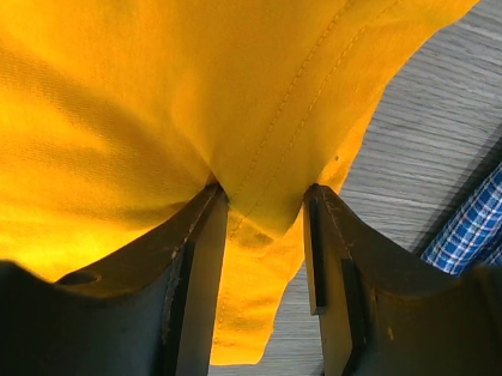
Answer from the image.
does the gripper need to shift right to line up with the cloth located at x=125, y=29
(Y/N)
N
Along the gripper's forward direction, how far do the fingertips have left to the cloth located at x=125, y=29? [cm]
Roughly 0.5 cm
